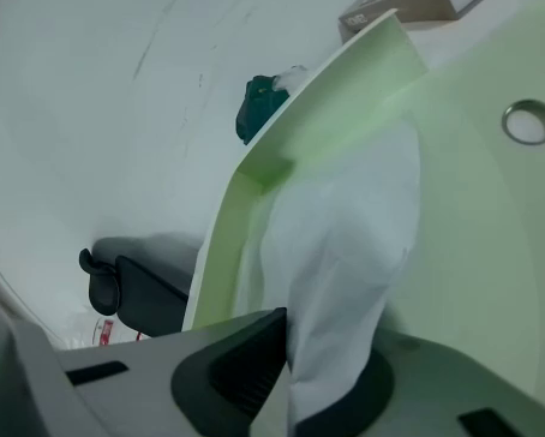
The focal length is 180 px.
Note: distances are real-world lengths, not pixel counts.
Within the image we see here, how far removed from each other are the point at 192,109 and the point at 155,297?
574 mm

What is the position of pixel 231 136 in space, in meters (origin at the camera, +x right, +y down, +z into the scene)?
(-0.095, -0.185, 0.389)

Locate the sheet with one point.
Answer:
(346,235)

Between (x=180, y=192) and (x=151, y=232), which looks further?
(x=151, y=232)

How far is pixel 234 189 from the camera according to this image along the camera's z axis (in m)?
0.18

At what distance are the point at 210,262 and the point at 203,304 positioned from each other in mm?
35

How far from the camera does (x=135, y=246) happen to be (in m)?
0.56

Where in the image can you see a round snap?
(528,123)

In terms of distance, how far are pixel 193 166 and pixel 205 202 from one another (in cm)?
10.7

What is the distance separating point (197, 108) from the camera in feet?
1.12

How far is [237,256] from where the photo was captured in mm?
168

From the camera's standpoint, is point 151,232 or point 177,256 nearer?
point 151,232

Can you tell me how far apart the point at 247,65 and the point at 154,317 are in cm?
86.8

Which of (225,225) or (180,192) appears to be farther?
(180,192)

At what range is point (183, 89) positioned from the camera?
0.31m

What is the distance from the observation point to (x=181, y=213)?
1.650 feet

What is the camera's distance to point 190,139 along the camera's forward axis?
0.38 metres

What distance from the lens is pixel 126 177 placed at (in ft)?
1.34

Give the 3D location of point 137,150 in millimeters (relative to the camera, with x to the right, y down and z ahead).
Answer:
(-326, -164, 375)
